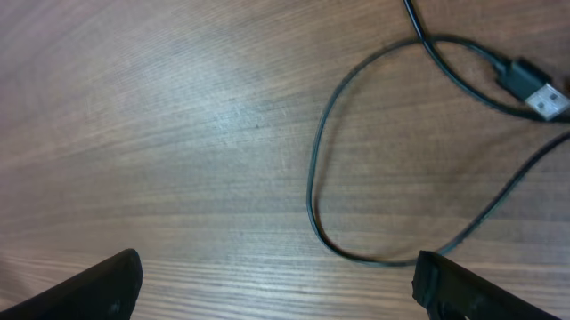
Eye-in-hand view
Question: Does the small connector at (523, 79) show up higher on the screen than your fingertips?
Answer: Yes

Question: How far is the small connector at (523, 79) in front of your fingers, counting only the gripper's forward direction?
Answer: 6 cm

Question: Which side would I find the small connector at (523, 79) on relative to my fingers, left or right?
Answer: Right

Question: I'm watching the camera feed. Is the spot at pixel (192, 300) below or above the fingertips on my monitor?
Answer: Below

